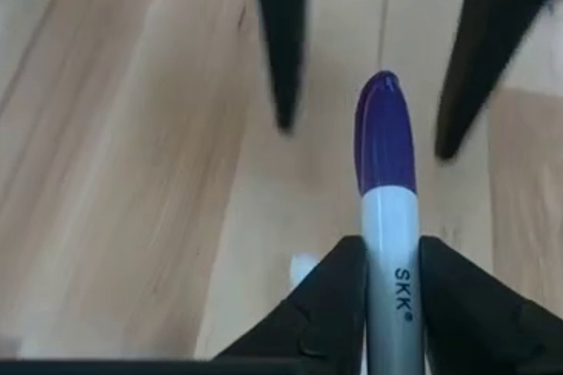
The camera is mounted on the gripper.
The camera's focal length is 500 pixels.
**To get the tool pointing straight at the purple cap @ [385, 140], which way do I go and by how much? In cm, please.**
For the TCP to aim directly at the purple cap @ [385, 140], the required in-plane correction is 0.2cm to the left and 2.4cm up.

**How much farther forward along the tool axis is the purple cap @ [385, 140] than the fingertips? In cm, please.**
Projected onto the approach axis, the distance from the fingertips to the purple cap @ [385, 140] comes to 1.2cm.

